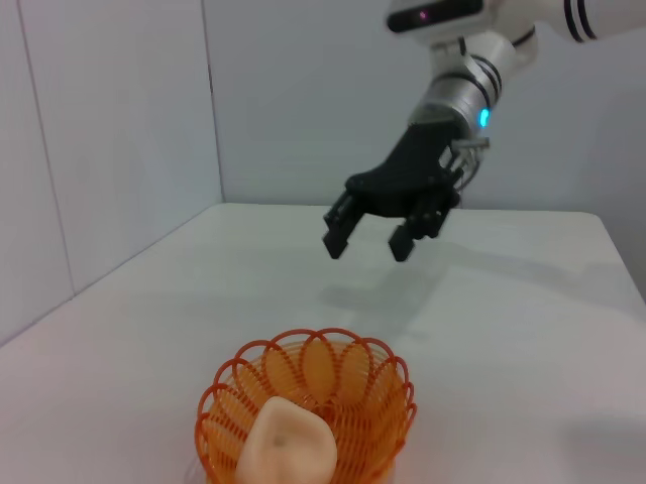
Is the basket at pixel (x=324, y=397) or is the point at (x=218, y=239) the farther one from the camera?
It's the point at (x=218, y=239).
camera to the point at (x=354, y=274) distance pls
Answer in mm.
I'd estimate 709 millimetres.
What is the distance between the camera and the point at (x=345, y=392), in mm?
It's roughly 416 millimetres from the lens.
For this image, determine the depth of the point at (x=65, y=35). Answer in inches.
Approximately 24.9 inches.
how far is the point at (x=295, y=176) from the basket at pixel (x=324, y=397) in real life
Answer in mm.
Roughly 601 millimetres in a straight line.
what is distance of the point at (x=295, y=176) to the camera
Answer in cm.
98.1 centimetres or so.
